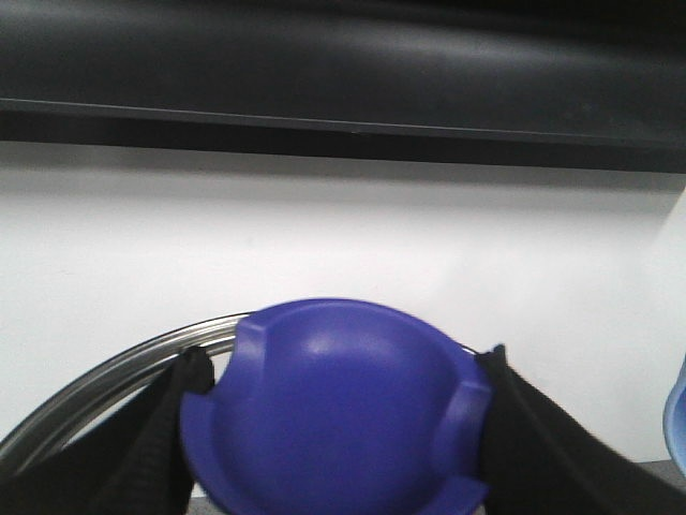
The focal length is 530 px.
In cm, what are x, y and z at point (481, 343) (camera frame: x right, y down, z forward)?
(11.9, 9.3, 45.8)

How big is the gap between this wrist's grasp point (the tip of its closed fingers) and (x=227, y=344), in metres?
0.077

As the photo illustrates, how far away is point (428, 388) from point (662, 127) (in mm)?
348

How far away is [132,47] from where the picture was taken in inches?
11.74

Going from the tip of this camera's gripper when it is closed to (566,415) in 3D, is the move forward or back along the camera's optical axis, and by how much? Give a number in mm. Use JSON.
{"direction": "back", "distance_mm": 30}

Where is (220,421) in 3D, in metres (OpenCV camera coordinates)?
(-0.023, 0.034, 0.099)

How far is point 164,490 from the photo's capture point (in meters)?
0.086

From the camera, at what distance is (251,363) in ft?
0.360

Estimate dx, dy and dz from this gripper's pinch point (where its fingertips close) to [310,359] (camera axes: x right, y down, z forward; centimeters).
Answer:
(-0.7, -0.6, 0.0)

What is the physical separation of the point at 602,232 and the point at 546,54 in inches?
6.58

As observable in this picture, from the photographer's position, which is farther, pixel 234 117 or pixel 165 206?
pixel 165 206

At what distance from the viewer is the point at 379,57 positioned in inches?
13.12

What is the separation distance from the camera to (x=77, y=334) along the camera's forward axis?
15.39 inches

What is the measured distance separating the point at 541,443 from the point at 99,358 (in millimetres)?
390

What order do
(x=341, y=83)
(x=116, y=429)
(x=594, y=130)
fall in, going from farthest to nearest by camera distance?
(x=594, y=130)
(x=341, y=83)
(x=116, y=429)

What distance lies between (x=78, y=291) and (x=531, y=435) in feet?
1.214

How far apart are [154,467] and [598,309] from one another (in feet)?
1.524

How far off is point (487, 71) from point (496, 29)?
0.104 ft

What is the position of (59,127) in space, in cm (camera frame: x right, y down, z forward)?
(-15.3, -5.9, 28.7)

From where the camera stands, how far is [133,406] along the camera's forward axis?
85mm

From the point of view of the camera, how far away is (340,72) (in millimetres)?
325

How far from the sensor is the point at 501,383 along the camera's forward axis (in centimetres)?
9.6

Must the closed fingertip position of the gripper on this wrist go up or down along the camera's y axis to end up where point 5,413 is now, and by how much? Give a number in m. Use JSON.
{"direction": "down", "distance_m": 0.100}

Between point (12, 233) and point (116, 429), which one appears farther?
point (12, 233)

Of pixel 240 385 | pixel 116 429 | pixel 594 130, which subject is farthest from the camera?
pixel 594 130

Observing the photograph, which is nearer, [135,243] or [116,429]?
[116,429]

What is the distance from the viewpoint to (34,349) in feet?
1.277
